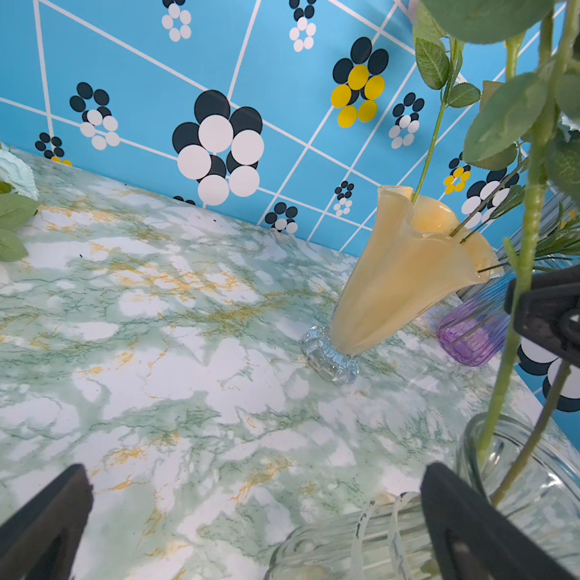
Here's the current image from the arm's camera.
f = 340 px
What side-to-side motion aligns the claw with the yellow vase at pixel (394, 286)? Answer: 0.155 meters right
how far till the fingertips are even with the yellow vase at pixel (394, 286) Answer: 0.265 meters
